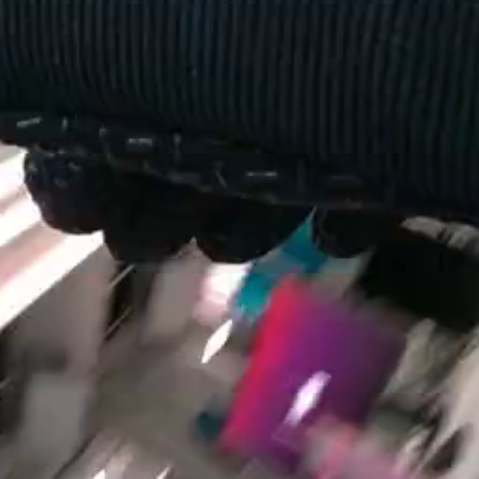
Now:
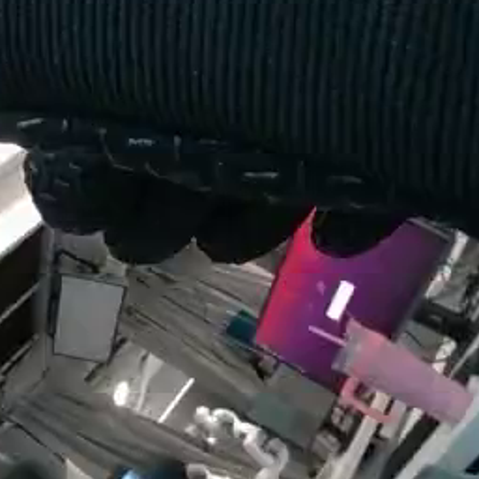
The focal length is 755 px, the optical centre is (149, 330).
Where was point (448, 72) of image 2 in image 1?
on the gripper
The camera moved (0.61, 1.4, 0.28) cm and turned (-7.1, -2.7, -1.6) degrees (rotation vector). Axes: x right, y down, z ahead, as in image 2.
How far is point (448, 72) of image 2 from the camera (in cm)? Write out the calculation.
Match in image 1: it moves with the camera, so can't triangulate
Depth by eye ≈ 6.1 cm
